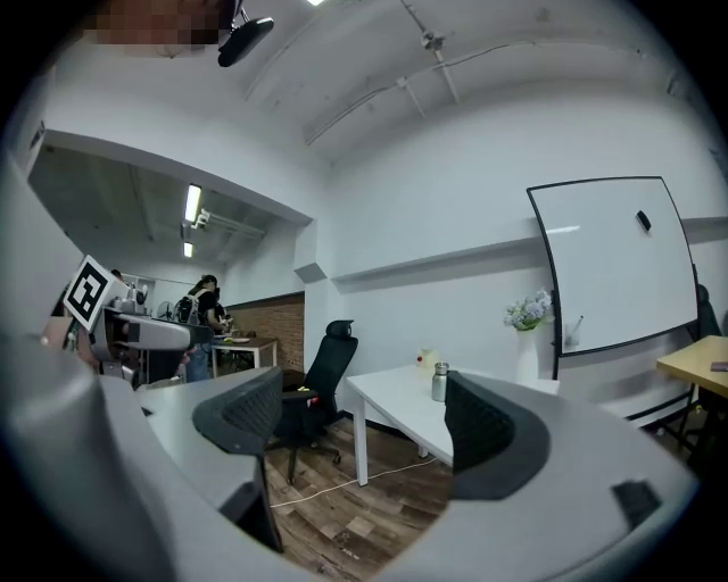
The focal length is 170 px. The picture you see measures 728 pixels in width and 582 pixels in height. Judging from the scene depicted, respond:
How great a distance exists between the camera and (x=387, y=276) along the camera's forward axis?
1.50 meters

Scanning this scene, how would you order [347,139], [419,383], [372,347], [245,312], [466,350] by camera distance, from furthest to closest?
[245,312] > [347,139] > [372,347] > [466,350] > [419,383]

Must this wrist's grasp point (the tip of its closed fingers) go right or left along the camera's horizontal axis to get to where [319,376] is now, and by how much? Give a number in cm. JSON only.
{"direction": "left", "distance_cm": 35.7}

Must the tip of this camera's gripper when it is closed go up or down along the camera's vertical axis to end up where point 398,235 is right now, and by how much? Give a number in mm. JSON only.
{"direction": "up", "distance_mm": 473}

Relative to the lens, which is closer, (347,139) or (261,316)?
(347,139)

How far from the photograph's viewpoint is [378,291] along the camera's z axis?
60.59 inches

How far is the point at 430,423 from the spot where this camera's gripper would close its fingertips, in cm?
48.3

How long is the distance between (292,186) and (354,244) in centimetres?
94.6

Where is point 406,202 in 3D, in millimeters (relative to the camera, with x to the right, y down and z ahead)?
(347, -707, 1301)

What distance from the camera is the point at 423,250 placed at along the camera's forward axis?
1.17 meters

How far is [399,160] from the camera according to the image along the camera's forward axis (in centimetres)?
139.8

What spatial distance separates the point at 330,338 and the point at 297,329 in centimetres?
100.9

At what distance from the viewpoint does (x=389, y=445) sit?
110.2cm

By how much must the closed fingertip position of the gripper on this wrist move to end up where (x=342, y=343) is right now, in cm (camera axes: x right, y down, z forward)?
(-16.2, 38.4, 121.5)

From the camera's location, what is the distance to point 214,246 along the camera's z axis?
4100mm

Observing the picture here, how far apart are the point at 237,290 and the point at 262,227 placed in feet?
6.16

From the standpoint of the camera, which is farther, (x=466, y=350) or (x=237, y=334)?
(x=237, y=334)

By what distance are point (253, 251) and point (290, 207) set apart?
262.4cm

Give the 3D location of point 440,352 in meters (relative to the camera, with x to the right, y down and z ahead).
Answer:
(0.559, 0.469, 1.152)

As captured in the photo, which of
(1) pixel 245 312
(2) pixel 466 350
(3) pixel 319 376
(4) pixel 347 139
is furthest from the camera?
(1) pixel 245 312

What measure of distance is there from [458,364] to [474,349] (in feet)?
0.50

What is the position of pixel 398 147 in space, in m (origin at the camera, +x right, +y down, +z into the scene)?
(0.346, -1.429, 1.424)

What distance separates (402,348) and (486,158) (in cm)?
162.3

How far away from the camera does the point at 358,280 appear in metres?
1.69

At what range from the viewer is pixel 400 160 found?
4.560 feet

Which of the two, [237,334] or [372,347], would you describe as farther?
[237,334]

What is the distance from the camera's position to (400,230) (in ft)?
4.27
